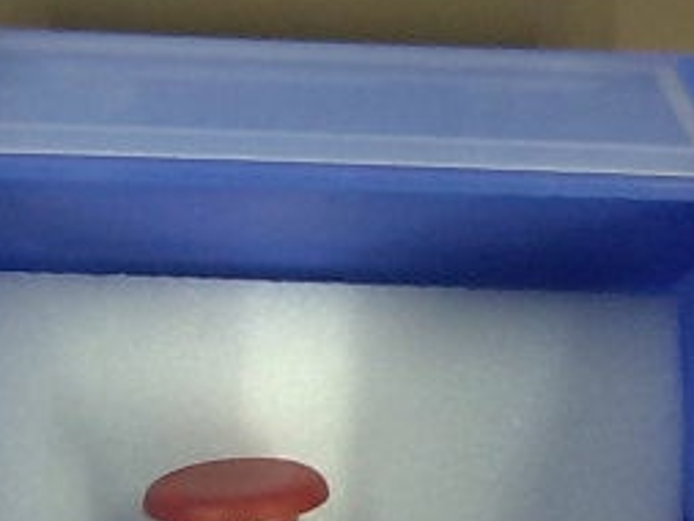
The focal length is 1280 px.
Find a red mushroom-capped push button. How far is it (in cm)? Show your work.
Pixel: (223, 503)
Opposite edges: (144, 504), (316, 504)
Apparent size = 316 − 144 = 172 px
Actual size ≈ 3.6 cm
Distance from the camera = focal length × actual size / apparent size = 1280 × 3.6 / 172 = 26.8 cm
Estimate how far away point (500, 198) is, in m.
0.254
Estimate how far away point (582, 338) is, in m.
0.293
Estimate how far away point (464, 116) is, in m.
0.260
